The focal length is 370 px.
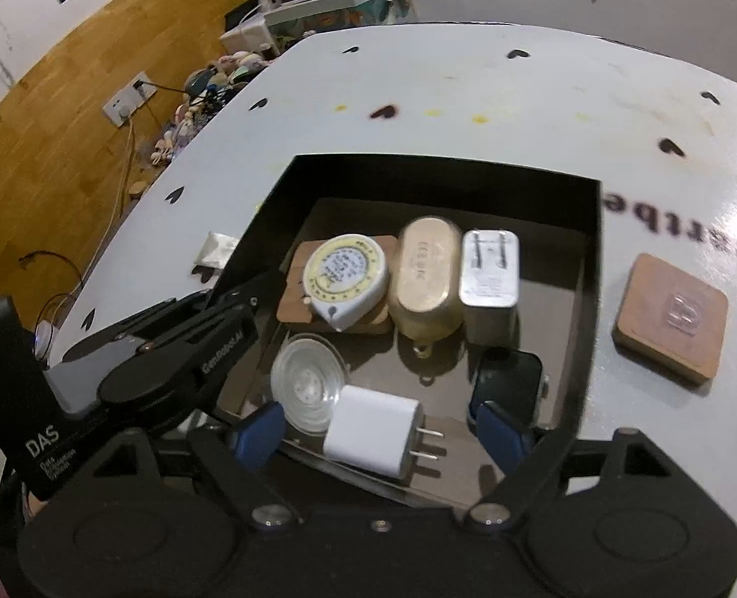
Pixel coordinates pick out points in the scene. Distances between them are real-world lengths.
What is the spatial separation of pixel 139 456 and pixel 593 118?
0.382 metres

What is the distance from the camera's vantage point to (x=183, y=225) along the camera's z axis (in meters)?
0.349

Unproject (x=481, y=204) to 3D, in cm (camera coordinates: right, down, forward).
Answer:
(6.7, -5.7, 21.0)

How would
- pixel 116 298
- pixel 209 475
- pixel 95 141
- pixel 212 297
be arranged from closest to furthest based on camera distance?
pixel 209 475, pixel 212 297, pixel 116 298, pixel 95 141

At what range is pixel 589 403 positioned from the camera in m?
0.168

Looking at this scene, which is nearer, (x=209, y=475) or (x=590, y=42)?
(x=209, y=475)

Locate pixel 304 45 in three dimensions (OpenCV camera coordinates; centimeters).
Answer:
(-11.7, -44.6, 53.5)

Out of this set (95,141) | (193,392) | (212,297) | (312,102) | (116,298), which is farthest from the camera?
(95,141)

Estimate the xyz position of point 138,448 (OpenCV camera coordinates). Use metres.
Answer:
(-0.056, 0.035, 0.071)

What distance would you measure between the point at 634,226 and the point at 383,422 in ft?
0.694

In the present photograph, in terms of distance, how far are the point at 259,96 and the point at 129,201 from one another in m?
0.668

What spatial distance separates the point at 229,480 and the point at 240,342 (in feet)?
0.347

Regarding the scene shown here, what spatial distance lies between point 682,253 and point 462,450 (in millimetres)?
199

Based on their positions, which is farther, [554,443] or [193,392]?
[193,392]

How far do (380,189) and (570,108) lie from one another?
0.215 meters

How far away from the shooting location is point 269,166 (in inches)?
13.86

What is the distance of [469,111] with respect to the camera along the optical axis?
12.17 inches

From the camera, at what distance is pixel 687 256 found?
0.597ft

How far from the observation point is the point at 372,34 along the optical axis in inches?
18.72

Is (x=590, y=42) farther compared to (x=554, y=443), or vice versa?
(x=590, y=42)

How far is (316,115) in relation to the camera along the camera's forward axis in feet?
1.245

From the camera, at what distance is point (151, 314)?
0.184 meters

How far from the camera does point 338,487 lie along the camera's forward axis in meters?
0.181
